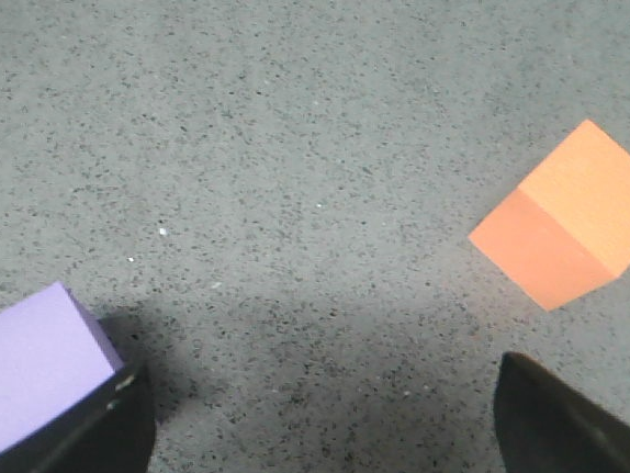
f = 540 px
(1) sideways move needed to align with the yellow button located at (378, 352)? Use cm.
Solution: not in this picture
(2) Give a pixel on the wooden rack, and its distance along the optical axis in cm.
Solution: no wooden rack in this image
